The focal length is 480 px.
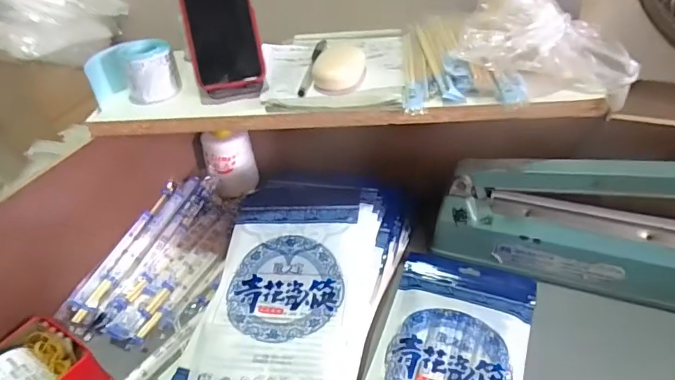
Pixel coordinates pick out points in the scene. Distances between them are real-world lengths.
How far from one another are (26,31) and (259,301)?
100.7 centimetres

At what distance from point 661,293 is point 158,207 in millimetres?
609

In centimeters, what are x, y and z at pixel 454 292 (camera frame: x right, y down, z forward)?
(13.3, 11.6, 54.4)

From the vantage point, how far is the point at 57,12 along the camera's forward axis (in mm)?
1062

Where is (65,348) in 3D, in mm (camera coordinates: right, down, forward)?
(-277, 161, 484)

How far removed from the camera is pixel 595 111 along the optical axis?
48.5 cm

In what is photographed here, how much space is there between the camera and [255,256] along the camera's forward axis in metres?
0.541

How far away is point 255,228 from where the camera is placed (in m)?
0.564

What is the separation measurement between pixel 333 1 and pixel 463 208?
2.867 feet

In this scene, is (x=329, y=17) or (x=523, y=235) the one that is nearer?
(x=523, y=235)

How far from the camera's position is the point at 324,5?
48.57 inches

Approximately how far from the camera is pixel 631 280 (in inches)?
20.14

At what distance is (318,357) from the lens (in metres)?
0.454

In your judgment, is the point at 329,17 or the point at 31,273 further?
the point at 329,17

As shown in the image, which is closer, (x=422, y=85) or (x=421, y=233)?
(x=422, y=85)

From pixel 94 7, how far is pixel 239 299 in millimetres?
935

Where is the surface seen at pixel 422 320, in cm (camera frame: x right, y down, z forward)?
(9.0, 13.8, 50.4)

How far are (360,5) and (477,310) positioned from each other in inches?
38.34

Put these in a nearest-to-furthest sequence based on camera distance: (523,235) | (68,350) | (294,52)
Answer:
(68,350) < (523,235) < (294,52)

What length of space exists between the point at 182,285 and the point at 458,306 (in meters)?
0.325

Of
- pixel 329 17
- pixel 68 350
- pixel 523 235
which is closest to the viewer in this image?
pixel 68 350

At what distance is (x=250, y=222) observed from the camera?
1.866ft

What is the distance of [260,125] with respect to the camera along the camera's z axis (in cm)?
52.2
